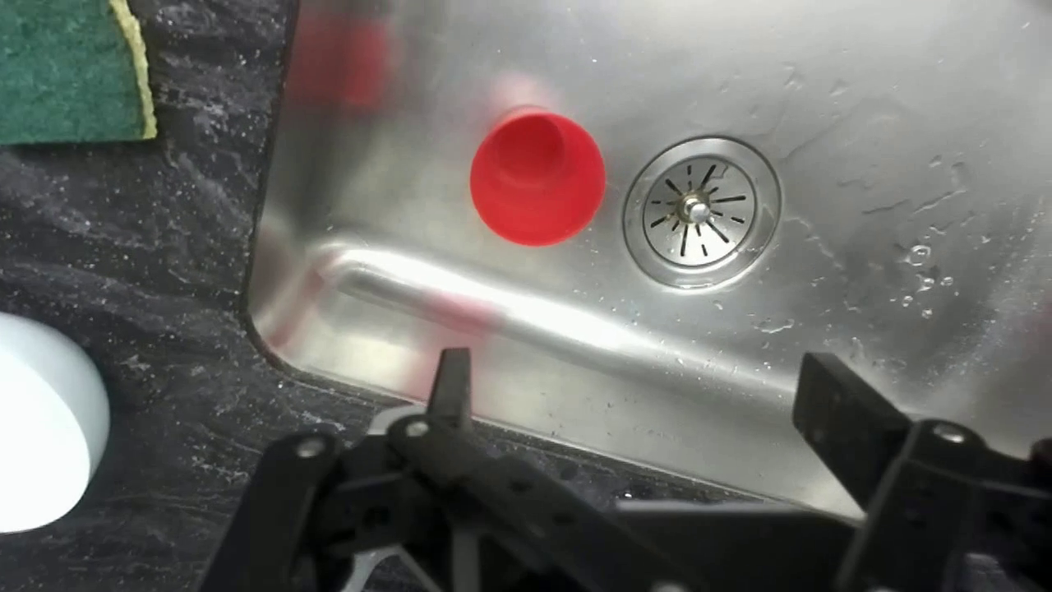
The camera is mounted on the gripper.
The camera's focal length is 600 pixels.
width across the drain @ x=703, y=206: 110 millimeters
